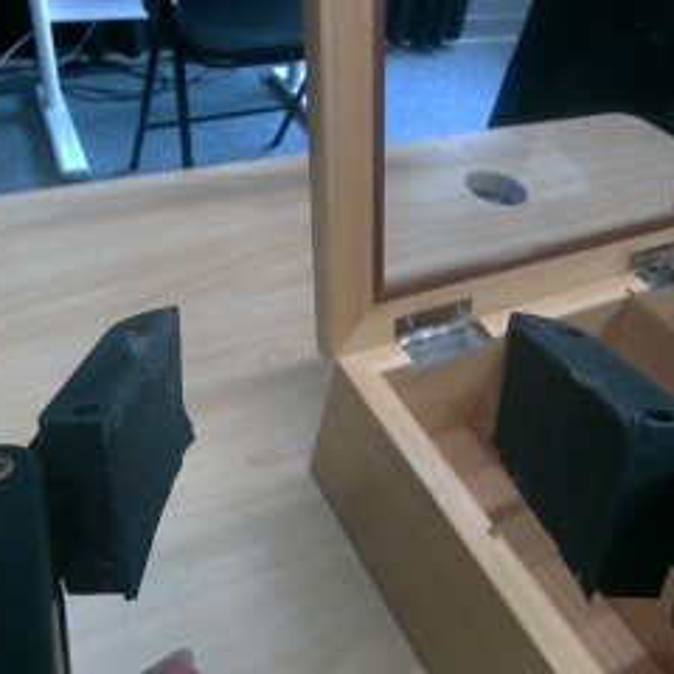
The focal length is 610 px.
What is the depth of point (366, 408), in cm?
21.4
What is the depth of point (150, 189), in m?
0.423
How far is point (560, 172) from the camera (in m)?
0.276
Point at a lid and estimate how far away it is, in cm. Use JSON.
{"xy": [498, 217], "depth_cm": 25.6}
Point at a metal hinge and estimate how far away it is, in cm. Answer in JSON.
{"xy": [436, 332], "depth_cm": 24.2}
